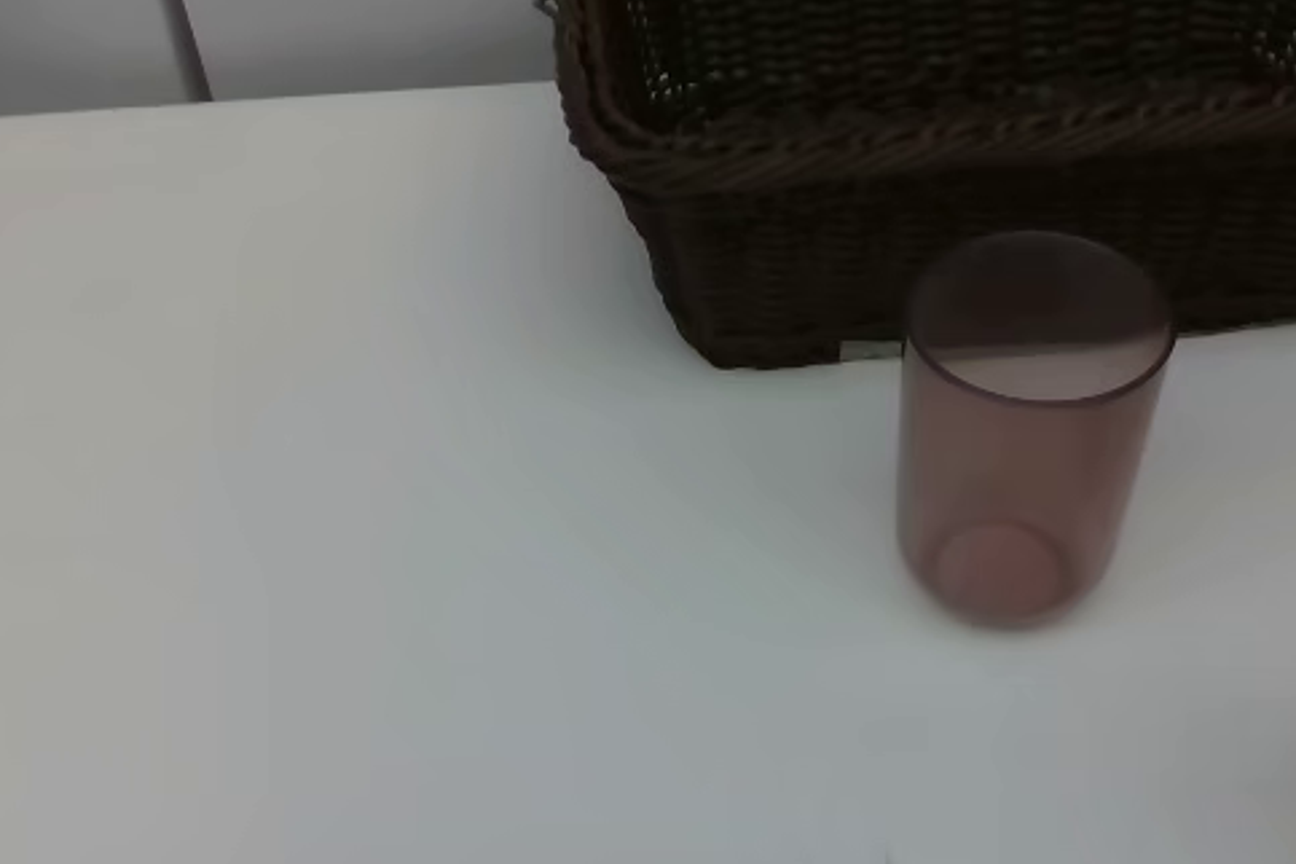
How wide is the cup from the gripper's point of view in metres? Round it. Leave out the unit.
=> 0.06
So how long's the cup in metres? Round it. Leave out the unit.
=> 0.11
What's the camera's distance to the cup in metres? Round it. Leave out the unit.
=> 0.41
